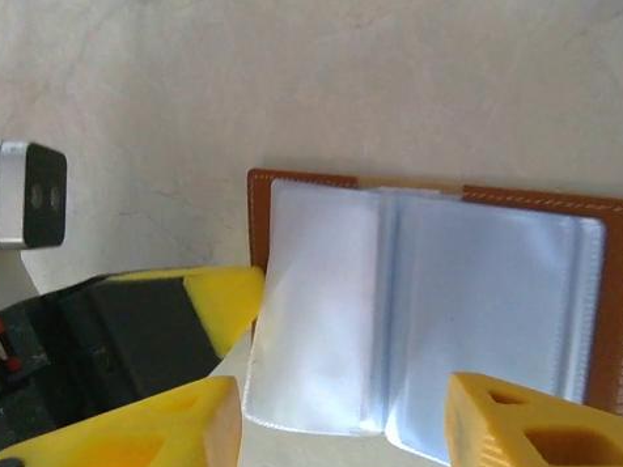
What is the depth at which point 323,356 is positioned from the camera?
0.213 metres

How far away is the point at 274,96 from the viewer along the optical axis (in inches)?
8.94

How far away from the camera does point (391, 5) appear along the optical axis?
18.5cm

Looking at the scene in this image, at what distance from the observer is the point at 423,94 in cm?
18.2

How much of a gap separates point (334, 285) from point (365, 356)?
1.17 inches

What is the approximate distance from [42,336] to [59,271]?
0.697ft

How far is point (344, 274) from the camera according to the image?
20.2 centimetres

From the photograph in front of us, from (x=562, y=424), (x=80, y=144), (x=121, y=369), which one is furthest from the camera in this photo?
(x=80, y=144)

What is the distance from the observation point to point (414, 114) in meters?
0.186

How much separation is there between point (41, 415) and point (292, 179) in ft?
0.401

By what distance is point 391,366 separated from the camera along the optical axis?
0.194 meters

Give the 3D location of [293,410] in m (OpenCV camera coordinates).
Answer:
(-0.007, 0.076, 0.226)

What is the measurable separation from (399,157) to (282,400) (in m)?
0.118

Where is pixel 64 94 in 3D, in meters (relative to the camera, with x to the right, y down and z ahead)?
(-0.163, -0.092, 0.341)

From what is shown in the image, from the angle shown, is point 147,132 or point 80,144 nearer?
point 147,132

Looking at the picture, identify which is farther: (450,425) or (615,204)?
(615,204)

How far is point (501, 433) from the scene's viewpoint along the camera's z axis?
0.068 m

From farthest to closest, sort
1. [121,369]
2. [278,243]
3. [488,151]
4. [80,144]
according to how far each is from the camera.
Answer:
[80,144] > [278,243] > [121,369] > [488,151]

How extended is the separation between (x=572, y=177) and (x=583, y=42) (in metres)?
0.041

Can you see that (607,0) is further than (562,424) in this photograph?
Yes

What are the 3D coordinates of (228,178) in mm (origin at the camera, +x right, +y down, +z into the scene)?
(-40, -27, 252)

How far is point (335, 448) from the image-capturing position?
23.2cm

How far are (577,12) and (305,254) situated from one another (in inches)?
5.09
